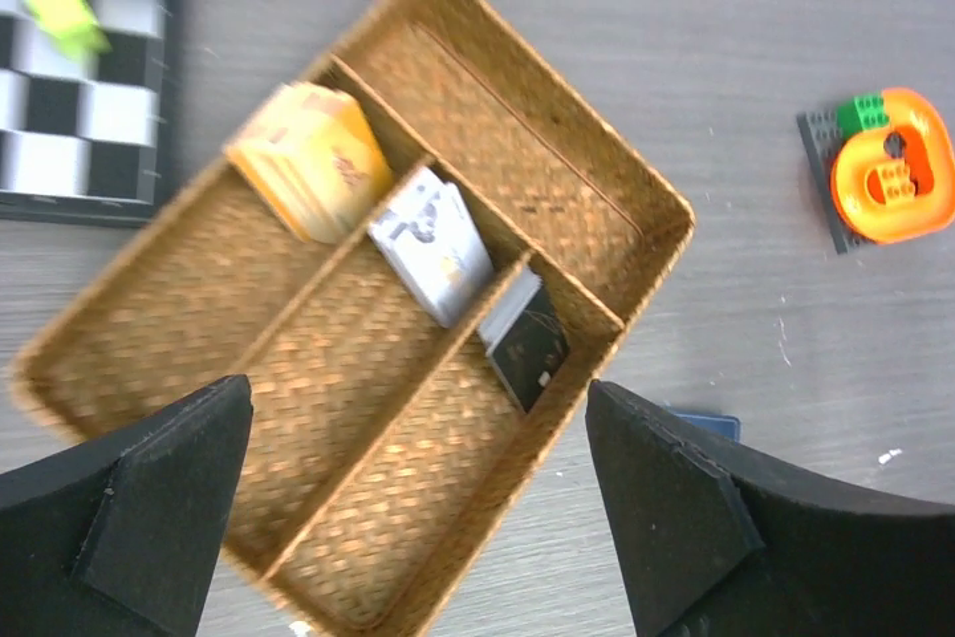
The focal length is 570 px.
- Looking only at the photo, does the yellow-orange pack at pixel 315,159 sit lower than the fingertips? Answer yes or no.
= No.
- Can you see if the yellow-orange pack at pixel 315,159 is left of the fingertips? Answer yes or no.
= Yes.
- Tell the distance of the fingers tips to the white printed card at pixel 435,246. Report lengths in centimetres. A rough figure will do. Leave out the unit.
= 21
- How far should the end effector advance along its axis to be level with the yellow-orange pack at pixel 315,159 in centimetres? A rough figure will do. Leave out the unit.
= 20
